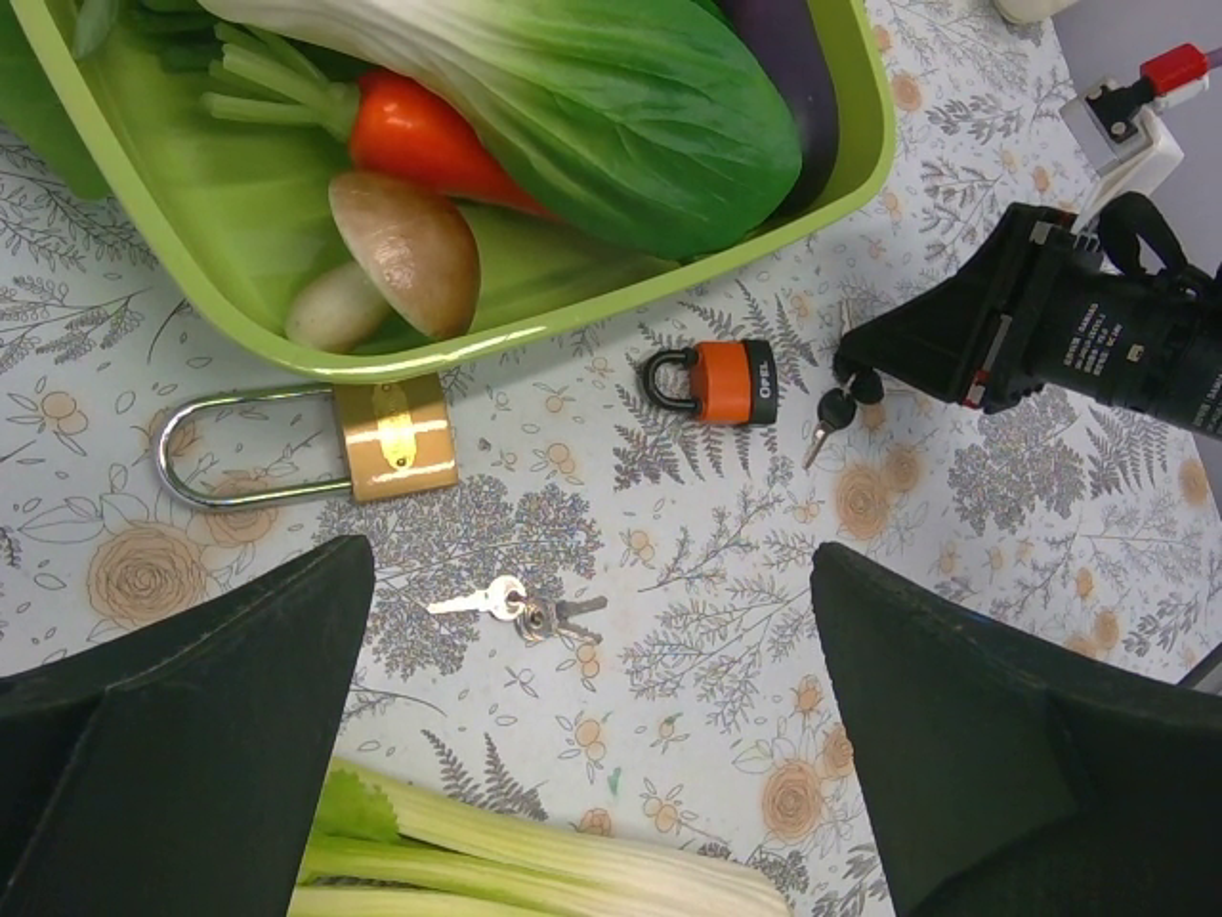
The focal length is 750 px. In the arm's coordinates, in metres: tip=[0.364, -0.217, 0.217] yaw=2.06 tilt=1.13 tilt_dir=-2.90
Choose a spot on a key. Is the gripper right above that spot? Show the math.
Key: at (503, 600)
Spot straight below the gripper: (386, 586)
Gap right in the image ≈ 0.052 m
Gap up in the image ≈ -0.005 m
Image right, in the arm's axes = (cos(yaw), sin(yaw)) = (cos(2.06), sin(2.06)) = (-0.470, 0.883)
Image up, in the arm's axes = (-sin(yaw), cos(yaw)) = (-0.883, -0.470)
Move = gap right × image right + gap up × image up = 0.052 × (-0.470, 0.883) + (-0.005) × (-0.883, -0.470) = (-0.020, 0.048) m
Goal = tip + move = (0.364, -0.217) + (-0.020, 0.048) = (0.344, -0.169) m
Length of the move = √((-0.020)² + 0.048²) = 0.052 m
Lined up (within 0.02 m)? 0.052 ≥ 0.02, so no
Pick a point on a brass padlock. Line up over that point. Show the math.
Brass padlock: at (392, 421)
Spot straight below the gripper: (386, 586)
Gap right in the image ≈ -0.006 m
Gap up in the image ≈ 0.068 m
Image right, in the arm's axes = (cos(yaw), sin(yaw)) = (cos(2.06), sin(2.06)) = (-0.470, 0.883)
Image up, in the arm's axes = (-sin(yaw), cos(yaw)) = (-0.883, -0.470)
Move = gap right × image right + gap up × image up = -0.006 × (-0.470, 0.883) + 0.068 × (-0.883, -0.470) = (-0.057, -0.037) m
Goal = tip + move = (0.364, -0.217) + (-0.057, -0.037) = (0.307, -0.254) m
Length of the move = √((-0.057)² + (-0.037)²) = 0.068 m
Lined up already (within 0.02 m)? 0.068 ≥ 0.02, so no
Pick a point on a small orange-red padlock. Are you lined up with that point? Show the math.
Small orange-red padlock: at (736, 386)
Spot straight below the gripper: (386, 586)
Gap right in the image ≈ 0.165 m
Gap up in the image ≈ 0.105 m
Image right, in the arm's axes = (cos(yaw), sin(yaw)) = (cos(2.06), sin(2.06)) = (-0.470, 0.883)
Image up, in the arm's axes = (-sin(yaw), cos(yaw)) = (-0.883, -0.470)
Move = gap right × image right + gap up × image up = 0.165 × (-0.470, 0.883) + 0.105 × (-0.883, -0.470) = (-0.170, 0.096) m
Goal = tip + move = (0.364, -0.217) + (-0.170, 0.096) = (0.194, -0.121) m
Length of the move = √((-0.170)² + 0.096²) = 0.195 m
Lined up (within 0.02 m)? 0.195 ≥ 0.02, so no
